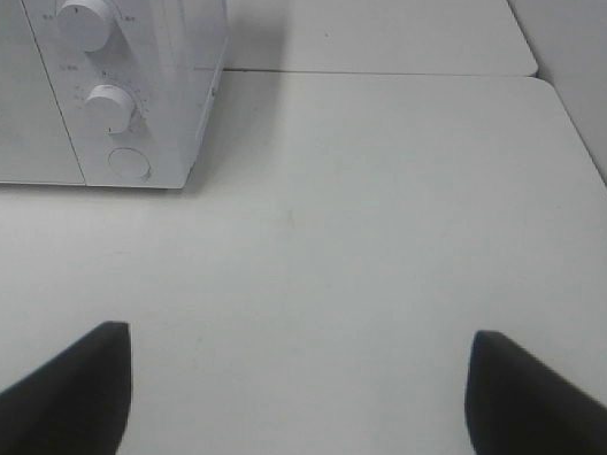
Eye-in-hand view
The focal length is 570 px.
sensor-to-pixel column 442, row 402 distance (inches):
15.4
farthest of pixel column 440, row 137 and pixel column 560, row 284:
pixel column 440, row 137
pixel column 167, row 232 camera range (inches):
20.2
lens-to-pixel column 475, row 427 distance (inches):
4.5
